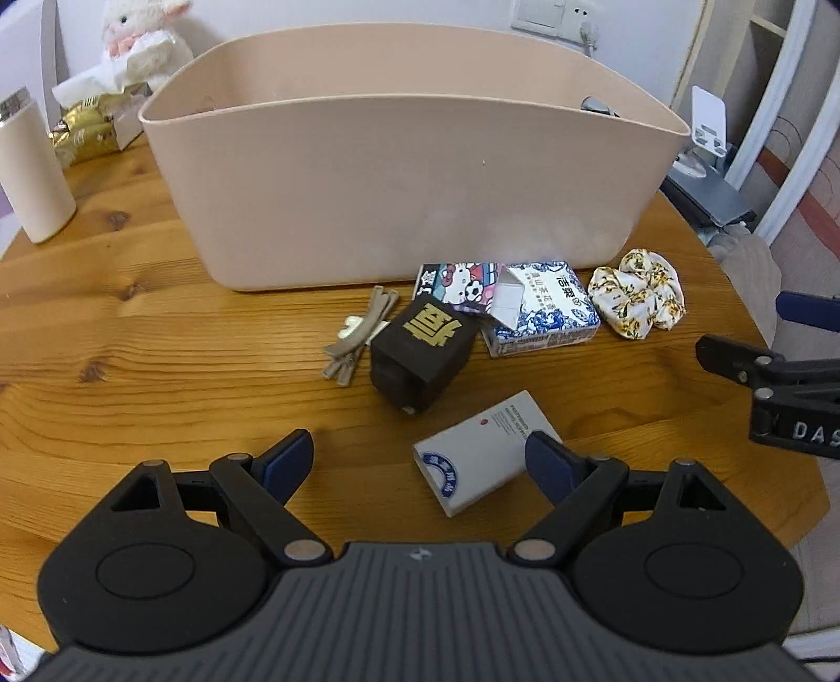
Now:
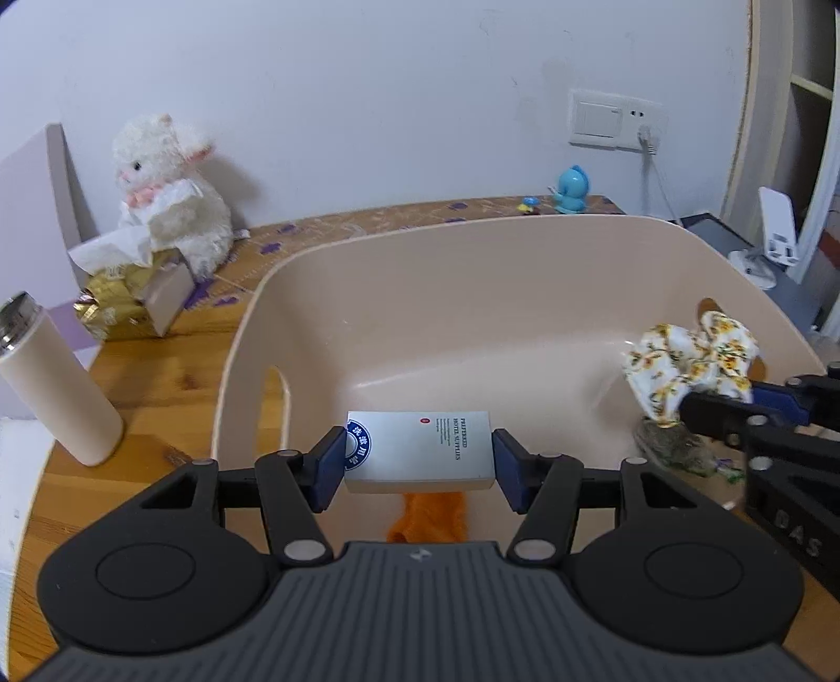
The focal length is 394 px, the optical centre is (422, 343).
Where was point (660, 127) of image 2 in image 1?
[599, 26]
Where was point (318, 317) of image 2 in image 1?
[253, 87]
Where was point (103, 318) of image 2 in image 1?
[73, 140]
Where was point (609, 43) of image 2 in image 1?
out of view
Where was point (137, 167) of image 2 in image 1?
[123, 20]
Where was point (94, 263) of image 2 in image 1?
[72, 98]
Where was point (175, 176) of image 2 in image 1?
[154, 27]
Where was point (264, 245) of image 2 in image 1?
hidden
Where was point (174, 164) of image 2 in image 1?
[155, 18]
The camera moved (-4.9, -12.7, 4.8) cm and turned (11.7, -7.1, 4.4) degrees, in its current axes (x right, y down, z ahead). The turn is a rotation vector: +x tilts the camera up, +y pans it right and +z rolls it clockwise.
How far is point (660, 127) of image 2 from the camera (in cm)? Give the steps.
Match in image 1: (599, 26)
Lens distortion: too large to triangulate
Estimated depth ≈ 49.3 cm
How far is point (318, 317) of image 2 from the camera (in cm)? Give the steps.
Match in image 1: (253, 87)
Lens distortion: too large to triangulate
Estimated depth ≈ 25.7 cm
